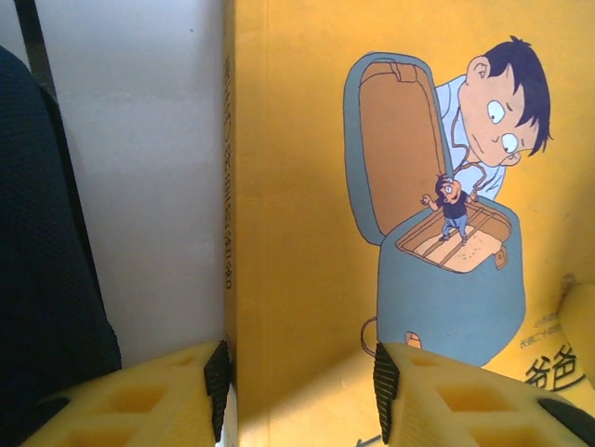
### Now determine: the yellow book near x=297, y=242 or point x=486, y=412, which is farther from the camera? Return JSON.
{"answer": "yellow book near x=297, y=242"}

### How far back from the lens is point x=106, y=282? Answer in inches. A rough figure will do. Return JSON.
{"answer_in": 4}

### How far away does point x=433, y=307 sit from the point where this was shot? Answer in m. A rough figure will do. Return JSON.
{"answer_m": 0.11}

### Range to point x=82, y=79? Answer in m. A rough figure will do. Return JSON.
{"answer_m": 0.09}

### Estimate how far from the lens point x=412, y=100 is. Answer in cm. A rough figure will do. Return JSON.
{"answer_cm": 10}

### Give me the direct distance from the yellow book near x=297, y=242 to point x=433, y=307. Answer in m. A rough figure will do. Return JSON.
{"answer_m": 0.05}

